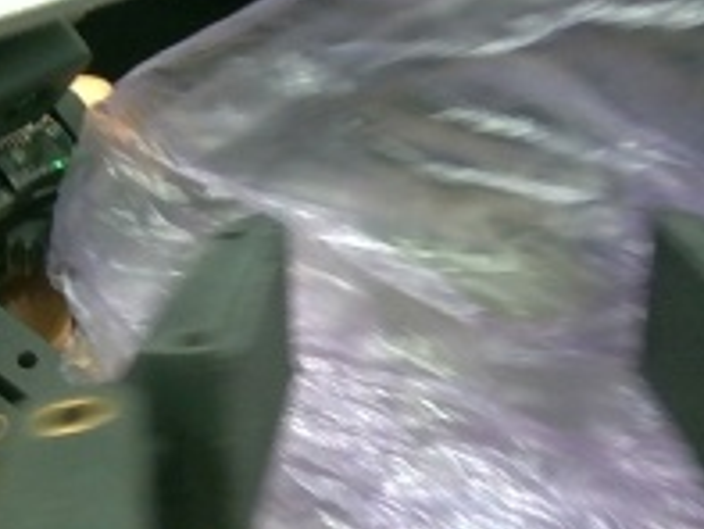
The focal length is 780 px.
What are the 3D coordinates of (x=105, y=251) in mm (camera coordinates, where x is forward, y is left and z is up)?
(154, 47, 3)

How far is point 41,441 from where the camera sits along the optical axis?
66mm

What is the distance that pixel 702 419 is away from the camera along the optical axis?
0.279 ft

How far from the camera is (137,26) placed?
1.21 m

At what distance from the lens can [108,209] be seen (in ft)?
0.51

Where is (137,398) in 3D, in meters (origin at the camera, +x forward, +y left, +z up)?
(0.072, 0.019, -0.012)

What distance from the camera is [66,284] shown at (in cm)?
16.1

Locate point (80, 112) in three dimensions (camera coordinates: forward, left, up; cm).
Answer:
(16.4, 5.6, 3.2)

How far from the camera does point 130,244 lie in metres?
0.15

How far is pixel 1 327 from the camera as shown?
0.481ft

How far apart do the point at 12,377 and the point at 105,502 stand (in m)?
0.10

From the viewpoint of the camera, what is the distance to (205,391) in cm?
7.4

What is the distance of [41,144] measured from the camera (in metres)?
0.15
